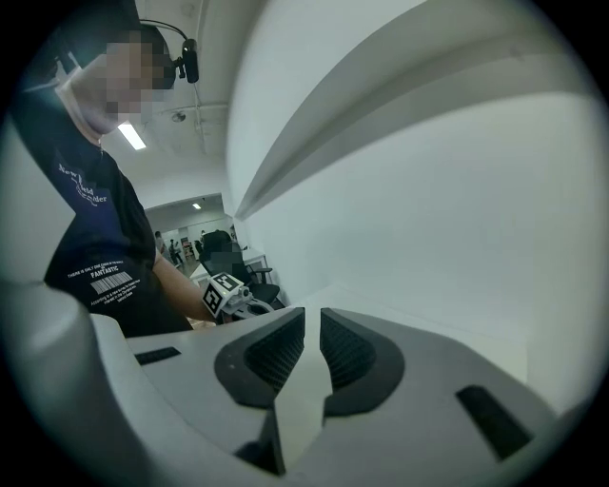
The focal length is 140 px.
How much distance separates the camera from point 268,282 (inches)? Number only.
78.7

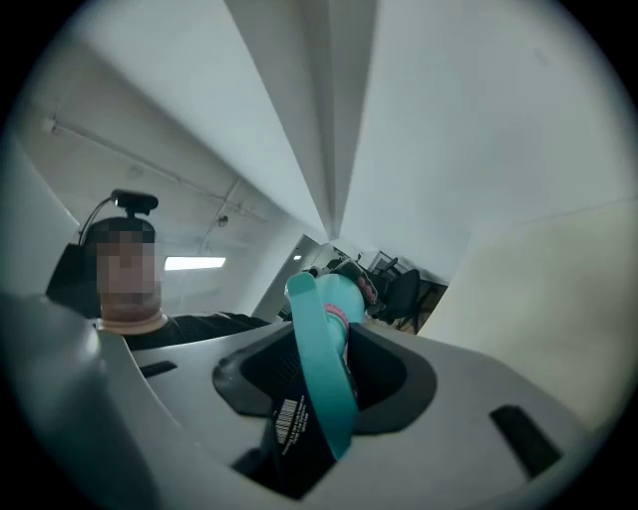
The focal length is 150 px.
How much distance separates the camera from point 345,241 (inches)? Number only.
129.6

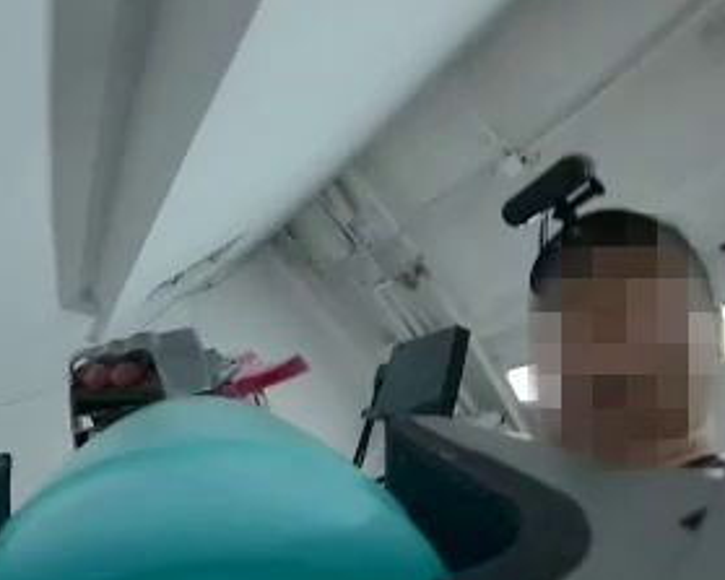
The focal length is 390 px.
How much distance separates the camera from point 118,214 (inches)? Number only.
32.1

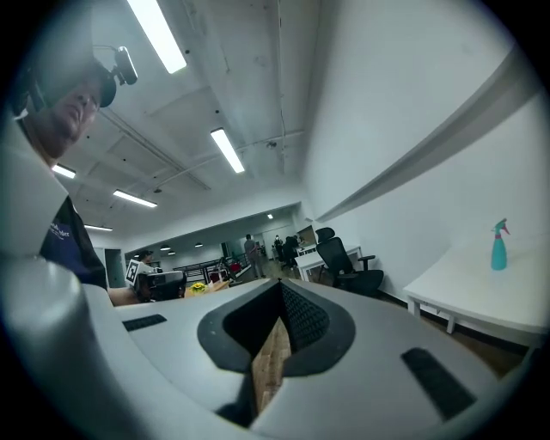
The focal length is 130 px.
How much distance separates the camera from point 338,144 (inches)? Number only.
54.3

